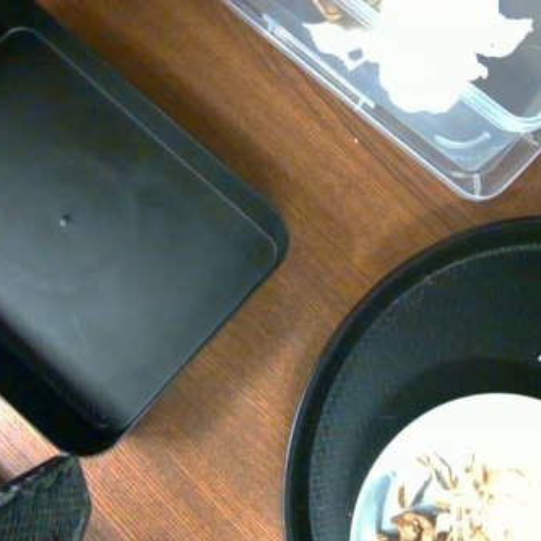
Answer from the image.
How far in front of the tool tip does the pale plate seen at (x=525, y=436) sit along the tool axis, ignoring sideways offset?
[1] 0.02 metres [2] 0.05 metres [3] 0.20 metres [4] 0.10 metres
[3] 0.20 metres
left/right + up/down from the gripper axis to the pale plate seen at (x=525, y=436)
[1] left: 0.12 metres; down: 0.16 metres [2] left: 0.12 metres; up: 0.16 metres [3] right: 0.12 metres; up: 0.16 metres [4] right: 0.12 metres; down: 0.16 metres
[4] right: 0.12 metres; down: 0.16 metres
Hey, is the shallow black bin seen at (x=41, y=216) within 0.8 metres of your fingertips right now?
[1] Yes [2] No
[1] Yes
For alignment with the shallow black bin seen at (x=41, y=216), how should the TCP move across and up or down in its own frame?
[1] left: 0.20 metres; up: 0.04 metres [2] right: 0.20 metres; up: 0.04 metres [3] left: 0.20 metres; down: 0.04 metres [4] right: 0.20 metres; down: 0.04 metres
[3] left: 0.20 metres; down: 0.04 metres
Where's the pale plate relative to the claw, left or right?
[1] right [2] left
[1] right
